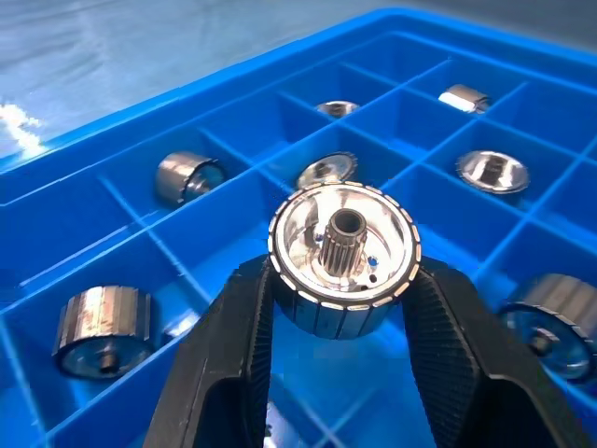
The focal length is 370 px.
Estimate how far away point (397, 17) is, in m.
0.254
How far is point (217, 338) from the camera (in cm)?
6.5
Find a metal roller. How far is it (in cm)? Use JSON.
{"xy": [345, 245], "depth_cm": 8.2}
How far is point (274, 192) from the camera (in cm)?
16.8
